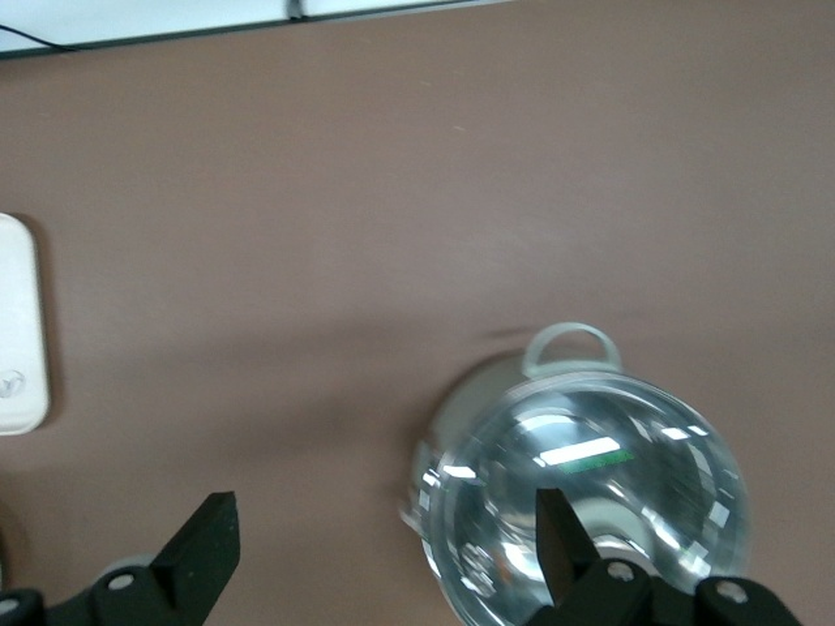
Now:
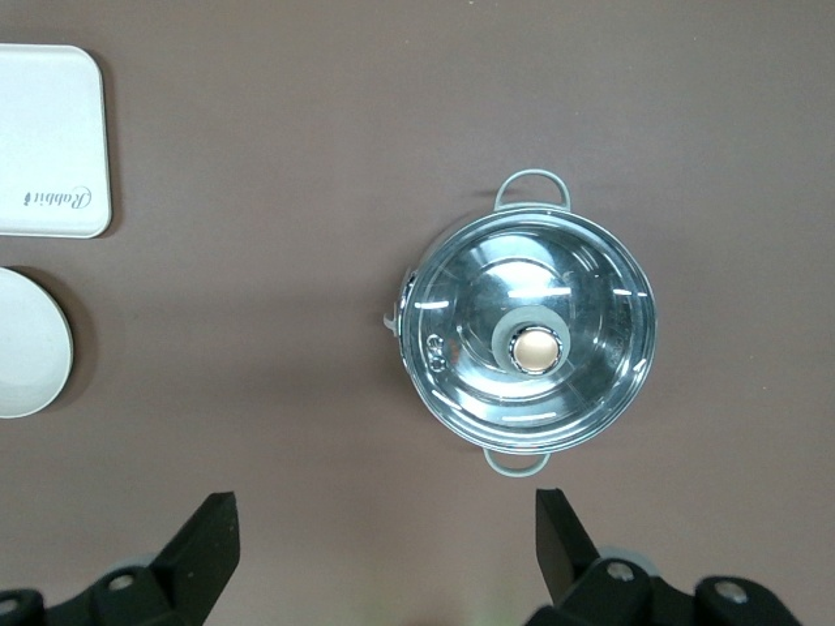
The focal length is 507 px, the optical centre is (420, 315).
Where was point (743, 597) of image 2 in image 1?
on the gripper
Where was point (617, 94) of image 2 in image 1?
[635, 212]
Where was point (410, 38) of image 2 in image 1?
[395, 170]
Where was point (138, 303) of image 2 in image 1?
[88, 504]
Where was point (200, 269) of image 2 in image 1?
[164, 455]
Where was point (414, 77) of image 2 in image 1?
[404, 212]
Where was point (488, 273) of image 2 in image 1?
[517, 432]
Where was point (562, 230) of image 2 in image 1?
[617, 396]
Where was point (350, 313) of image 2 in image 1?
[352, 490]
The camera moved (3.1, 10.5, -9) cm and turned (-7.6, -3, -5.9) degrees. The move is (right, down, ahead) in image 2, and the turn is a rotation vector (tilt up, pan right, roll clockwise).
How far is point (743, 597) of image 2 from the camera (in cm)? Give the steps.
In image 1: it moves with the camera, so can't triangulate
Estimated depth ≈ 9.2 cm
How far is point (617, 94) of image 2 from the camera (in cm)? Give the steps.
In image 1: (635, 212)
Lens distortion: small
Corrected for the turn = (635, 212) rotated by (7.6, 3, 5.9) degrees = (689, 162)
Disparity in x = 689 - 617 = 72 px
Pixels from centre = 689 - 420 = 269 px
Depth = (focal length * move right - pixels from centre * move ahead) / disparity = (507 * 3.1 - 269 * (-9)) / 72 = (1571.7 - (-2421)) / 72 = 3992.7 / 72 = 55.5 cm
